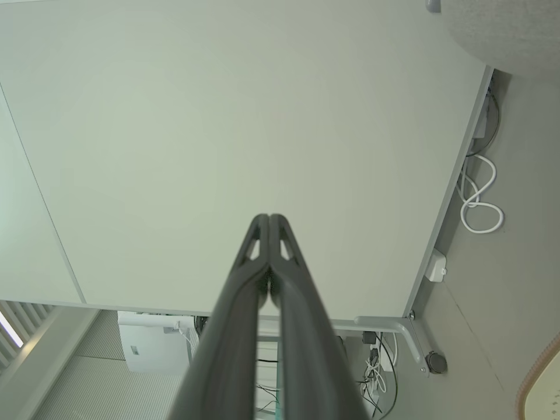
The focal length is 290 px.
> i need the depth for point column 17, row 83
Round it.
About 63 centimetres.
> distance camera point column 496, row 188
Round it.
That's 69 centimetres.
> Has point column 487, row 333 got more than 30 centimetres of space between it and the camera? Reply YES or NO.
YES.
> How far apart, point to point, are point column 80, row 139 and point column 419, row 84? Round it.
About 84 centimetres apart.
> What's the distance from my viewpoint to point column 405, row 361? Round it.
About 115 centimetres from the camera.
